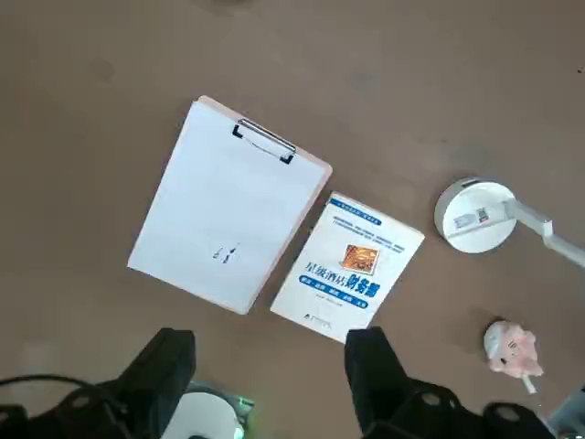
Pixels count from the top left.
1. Looking at the white clipboard, how wide is it (centimetres)?
roughly 22.4 cm
2. How far is the white clipboard from where the picture was taken (centimetres)?
roughly 54.9 cm
